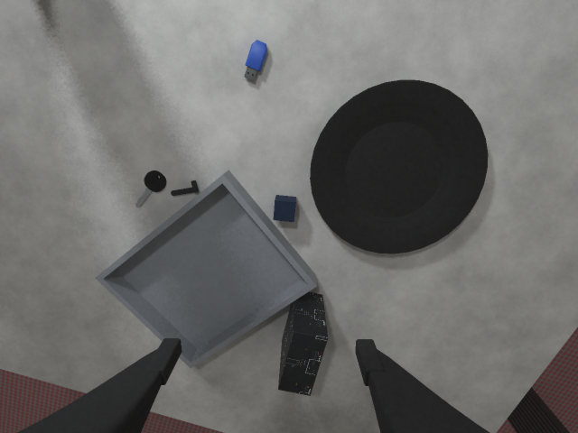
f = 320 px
Input: What's the distance to the plate seen at (398, 166) from the camera position, in centimetres? Reply in plain English.
Output: 39.0 cm from the camera.
Input: the depth at the surface at (151, 336), in centimetres? Reply in plain English.
Output: About 48.7 cm.
Input: Need depth of the USB stick seen at (256, 59) from the camera. [centimetres] Reply in plain English.
Output: The depth is 35.4 cm.
Input: Depth of the tray seen at (209, 271) from the viewer, in centimetres? Reply in plain English.
Output: 44.5 cm, roughly.
Input: distance camera the surface at (38, 259)
[centimetres] Reply in plain English.
Output: Somewhere near 45.1 cm.
